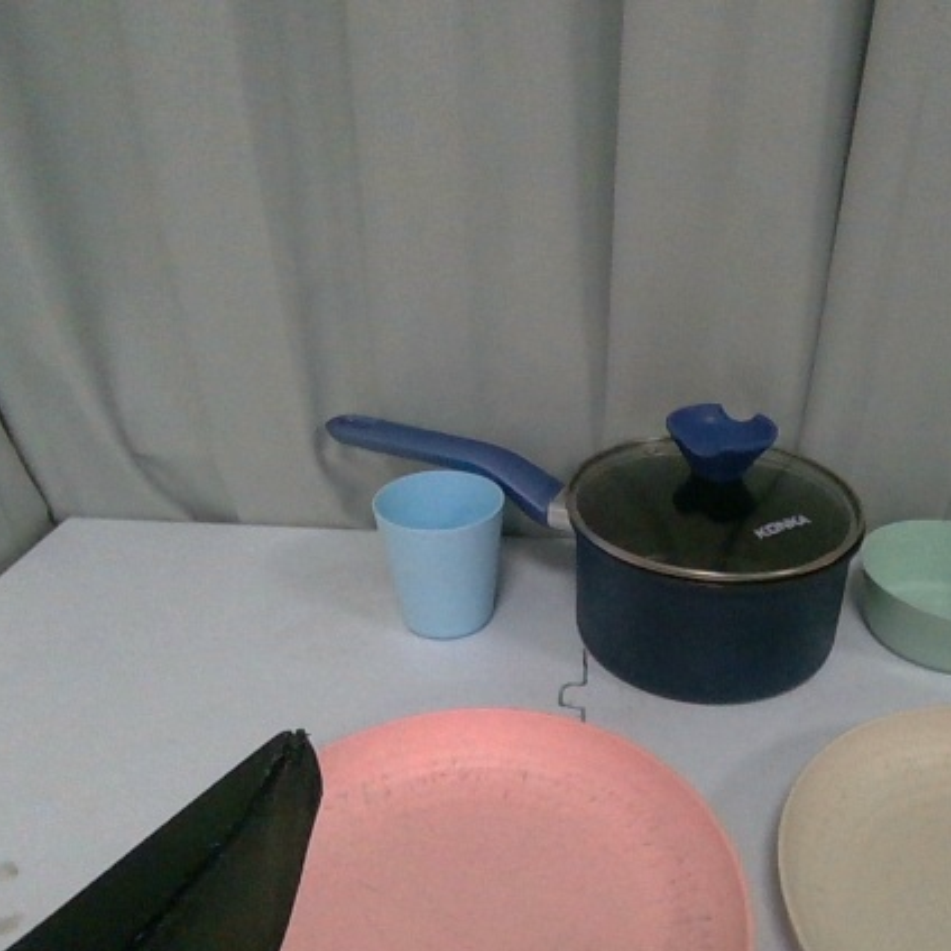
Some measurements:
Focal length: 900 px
Seen from the camera, would moving rightward make the gripper's sideways miss of the blue cup worse?
=> yes
To bring the blue cup and the gripper together by moving only the gripper, which way should it go in the camera view: right or left?
=> left
